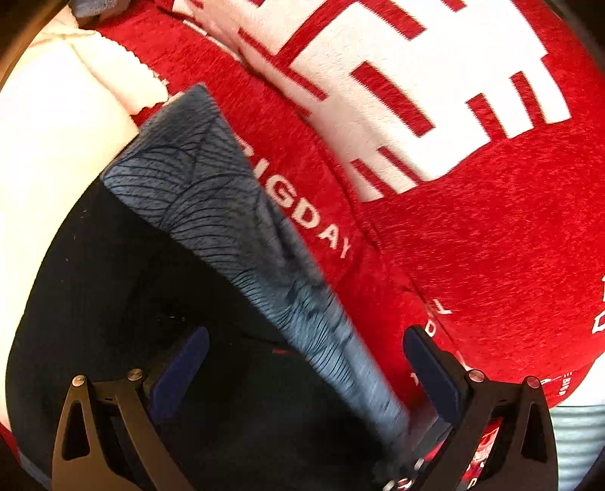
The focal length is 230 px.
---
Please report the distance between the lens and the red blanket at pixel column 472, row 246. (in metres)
About 0.207 m

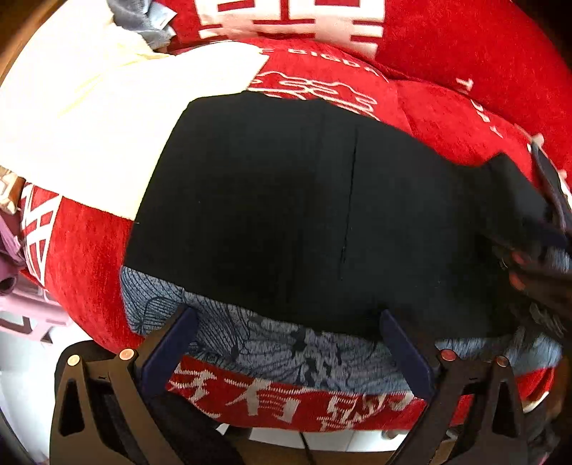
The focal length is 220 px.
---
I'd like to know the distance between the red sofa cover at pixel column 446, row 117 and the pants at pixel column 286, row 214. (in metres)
About 0.303 m

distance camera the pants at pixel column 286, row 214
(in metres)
About 0.115 m

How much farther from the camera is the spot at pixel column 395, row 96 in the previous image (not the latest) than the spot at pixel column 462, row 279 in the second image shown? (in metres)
0.030 m

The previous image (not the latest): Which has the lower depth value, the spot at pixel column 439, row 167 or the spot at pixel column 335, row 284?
The spot at pixel column 439, row 167

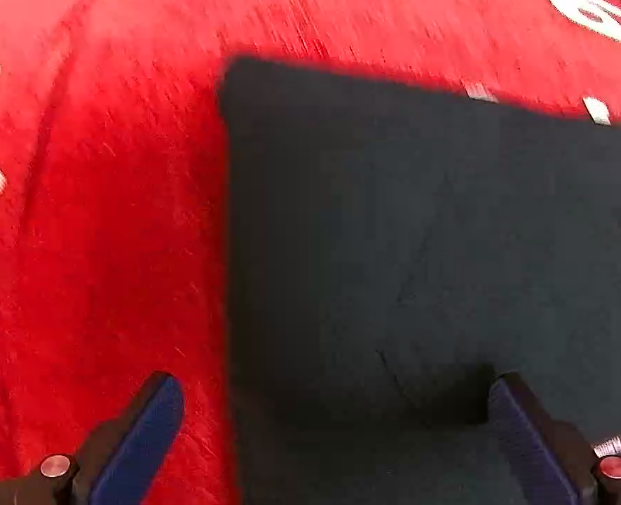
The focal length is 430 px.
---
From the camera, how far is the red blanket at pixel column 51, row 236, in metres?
About 0.189 m

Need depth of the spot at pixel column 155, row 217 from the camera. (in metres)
About 0.190 m

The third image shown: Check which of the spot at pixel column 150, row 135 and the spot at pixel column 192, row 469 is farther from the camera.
The spot at pixel column 150, row 135

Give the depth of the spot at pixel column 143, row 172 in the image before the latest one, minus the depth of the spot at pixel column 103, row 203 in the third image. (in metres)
-0.052 m

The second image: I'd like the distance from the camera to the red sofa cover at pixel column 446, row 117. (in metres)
About 0.218 m

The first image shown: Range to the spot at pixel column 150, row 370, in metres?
About 0.067 m

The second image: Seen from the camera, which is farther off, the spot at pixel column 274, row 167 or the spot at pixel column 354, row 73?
The spot at pixel column 354, row 73

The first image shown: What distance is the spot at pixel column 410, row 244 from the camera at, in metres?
About 0.260 m

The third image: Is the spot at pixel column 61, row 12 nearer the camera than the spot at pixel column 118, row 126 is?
No

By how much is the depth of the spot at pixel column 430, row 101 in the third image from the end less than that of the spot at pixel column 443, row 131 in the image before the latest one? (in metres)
0.070 m

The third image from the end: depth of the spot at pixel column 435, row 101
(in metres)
About 0.133 m

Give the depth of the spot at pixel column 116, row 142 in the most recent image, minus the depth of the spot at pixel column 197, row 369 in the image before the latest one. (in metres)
0.086 m

